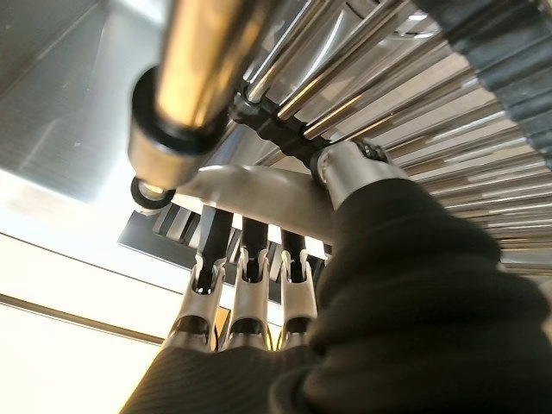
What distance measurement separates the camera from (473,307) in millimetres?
44

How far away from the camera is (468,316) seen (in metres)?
0.043

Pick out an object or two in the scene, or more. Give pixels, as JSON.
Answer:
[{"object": "plate", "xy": [251, 191]}]

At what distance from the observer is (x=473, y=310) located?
0.043 metres
